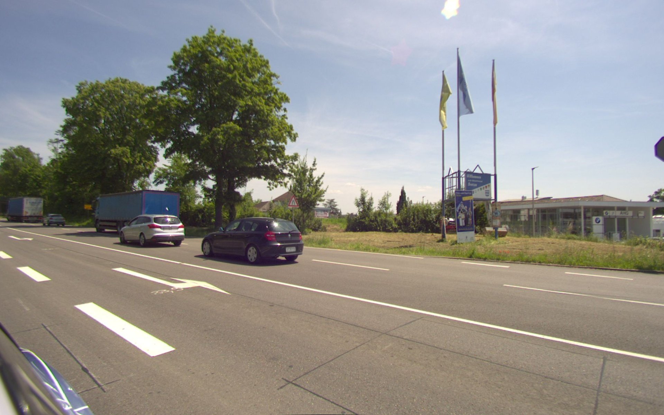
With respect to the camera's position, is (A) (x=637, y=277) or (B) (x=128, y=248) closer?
(A) (x=637, y=277)

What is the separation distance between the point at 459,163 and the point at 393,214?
57.1ft

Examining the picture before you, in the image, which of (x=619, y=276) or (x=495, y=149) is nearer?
(x=619, y=276)

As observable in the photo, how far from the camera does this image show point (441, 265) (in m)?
10.8

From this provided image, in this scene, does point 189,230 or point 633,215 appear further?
point 633,215

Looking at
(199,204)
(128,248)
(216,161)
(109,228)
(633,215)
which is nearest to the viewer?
(128,248)

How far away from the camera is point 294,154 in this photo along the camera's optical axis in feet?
99.4

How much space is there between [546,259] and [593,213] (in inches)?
2334

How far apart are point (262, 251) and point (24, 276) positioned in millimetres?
5614

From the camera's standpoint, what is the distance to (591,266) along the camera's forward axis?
11440 mm

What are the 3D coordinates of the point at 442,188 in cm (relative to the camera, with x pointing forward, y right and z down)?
(2356, 787, -116)

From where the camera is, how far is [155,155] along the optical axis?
44964mm

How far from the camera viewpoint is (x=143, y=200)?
2313 centimetres

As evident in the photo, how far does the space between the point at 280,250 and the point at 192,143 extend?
20412mm

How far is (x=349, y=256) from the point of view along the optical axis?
13.3m

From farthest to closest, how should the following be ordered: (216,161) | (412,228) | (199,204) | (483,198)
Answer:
(199,204), (412,228), (216,161), (483,198)

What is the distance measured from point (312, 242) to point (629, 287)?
7626 mm

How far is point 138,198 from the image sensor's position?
23655 millimetres

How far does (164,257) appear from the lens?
11657mm

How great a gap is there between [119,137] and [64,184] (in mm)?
22880

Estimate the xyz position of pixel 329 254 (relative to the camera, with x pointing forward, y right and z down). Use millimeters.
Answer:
(13508, 98, 1837)

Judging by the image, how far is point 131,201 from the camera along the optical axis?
967 inches

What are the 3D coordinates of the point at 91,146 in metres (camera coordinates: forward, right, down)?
(42.17, -28.83, -7.12)
